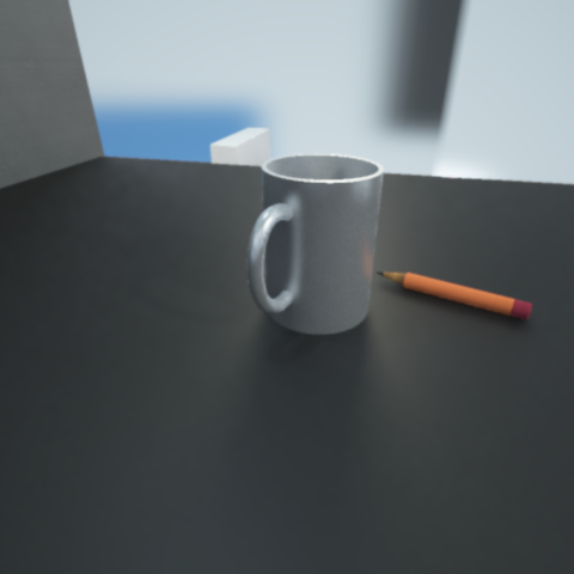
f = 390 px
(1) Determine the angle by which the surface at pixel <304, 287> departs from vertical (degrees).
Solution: 0
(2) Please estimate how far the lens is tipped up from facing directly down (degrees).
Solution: 60
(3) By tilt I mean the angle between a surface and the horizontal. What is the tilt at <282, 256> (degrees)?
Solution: 90
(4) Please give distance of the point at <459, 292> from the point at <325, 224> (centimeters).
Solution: 14.4
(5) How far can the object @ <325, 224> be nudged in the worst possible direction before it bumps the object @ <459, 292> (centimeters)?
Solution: 3.0
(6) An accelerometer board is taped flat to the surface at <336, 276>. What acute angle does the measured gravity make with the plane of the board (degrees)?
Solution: 0
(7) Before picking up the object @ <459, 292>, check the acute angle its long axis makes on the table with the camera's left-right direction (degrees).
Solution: 33
